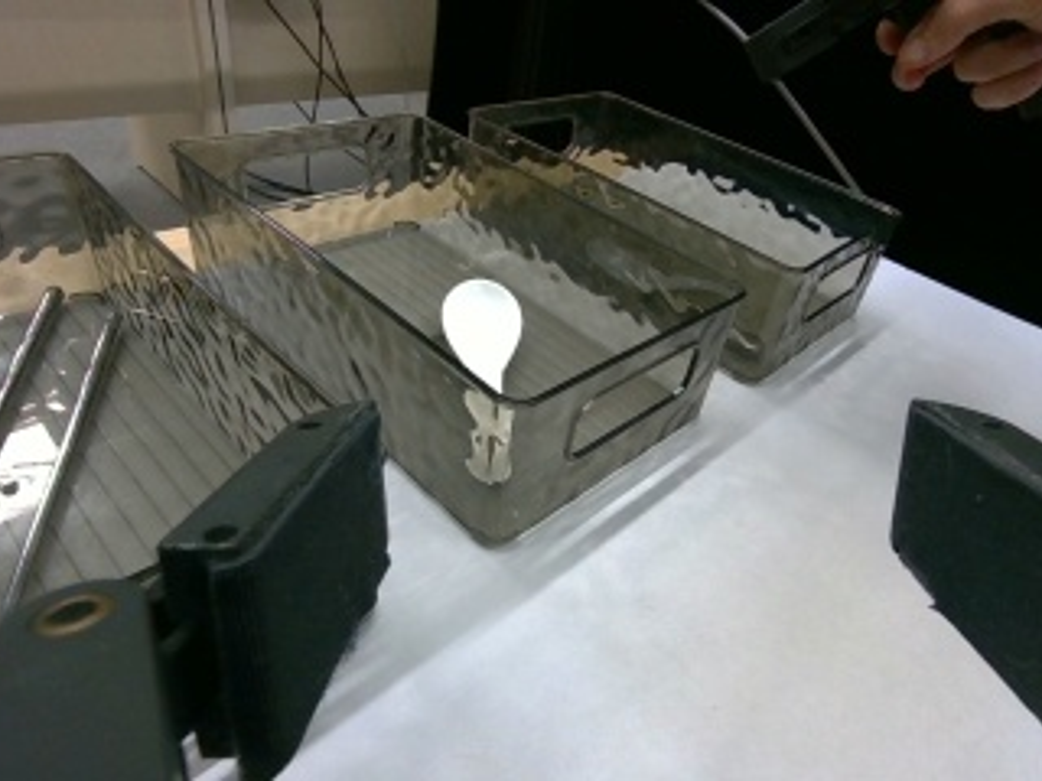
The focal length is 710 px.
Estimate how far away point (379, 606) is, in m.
0.25
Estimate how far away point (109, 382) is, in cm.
31.4
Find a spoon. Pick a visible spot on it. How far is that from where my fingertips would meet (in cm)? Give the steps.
Where the fingertips would meet: at (650, 432), depth ≈ 11.2 cm
Spoon: at (483, 317), depth ≈ 37.5 cm
Ahead = object depth - fingertip depth = 37.5 - 11.2 = 26.3 cm
Right of the fingertips ≈ -6.3 cm
Down from the fingertips ≈ -4.5 cm
Straight-line distance = √(ahead² + right² + down²) = √(26.3² + (-6.3)² + (-4.5)²) = 27.4 cm
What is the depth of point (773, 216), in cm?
51.7
